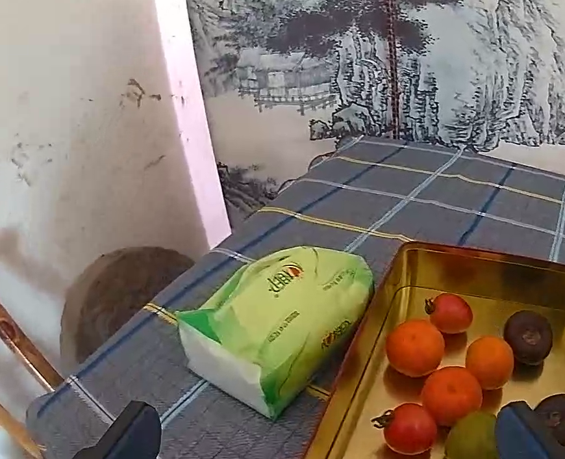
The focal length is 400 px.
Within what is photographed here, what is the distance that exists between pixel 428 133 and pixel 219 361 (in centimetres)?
70.4

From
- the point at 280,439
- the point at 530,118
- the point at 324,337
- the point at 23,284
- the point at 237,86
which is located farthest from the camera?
the point at 237,86

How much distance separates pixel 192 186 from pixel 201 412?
0.935m

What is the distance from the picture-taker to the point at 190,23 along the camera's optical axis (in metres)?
0.901

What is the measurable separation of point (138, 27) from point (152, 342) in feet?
2.811

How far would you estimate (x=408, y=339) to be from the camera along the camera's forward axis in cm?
25.1

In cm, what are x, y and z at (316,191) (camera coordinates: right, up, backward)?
(4.8, 5.5, -57.6)

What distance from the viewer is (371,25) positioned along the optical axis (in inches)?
28.72

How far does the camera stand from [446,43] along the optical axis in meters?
0.679

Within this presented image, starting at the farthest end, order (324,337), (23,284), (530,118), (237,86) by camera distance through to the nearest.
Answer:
1. (237,86)
2. (23,284)
3. (530,118)
4. (324,337)

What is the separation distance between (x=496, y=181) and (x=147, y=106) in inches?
32.42

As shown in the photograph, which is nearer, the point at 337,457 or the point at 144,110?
the point at 337,457

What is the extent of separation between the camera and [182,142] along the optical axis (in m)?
1.082

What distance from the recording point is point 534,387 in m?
0.227

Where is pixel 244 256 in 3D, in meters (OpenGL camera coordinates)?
(-0.042, -0.029, -0.440)

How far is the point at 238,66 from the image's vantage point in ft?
2.991

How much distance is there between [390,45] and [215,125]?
492mm

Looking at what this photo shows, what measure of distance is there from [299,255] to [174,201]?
0.852 metres

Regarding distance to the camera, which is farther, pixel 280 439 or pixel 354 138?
pixel 354 138

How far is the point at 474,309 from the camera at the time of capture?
1.015ft

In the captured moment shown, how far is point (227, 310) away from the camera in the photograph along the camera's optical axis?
0.839 ft

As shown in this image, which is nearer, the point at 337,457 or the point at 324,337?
the point at 337,457

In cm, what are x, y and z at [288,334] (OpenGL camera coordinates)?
(0.3, -6.6, -24.8)
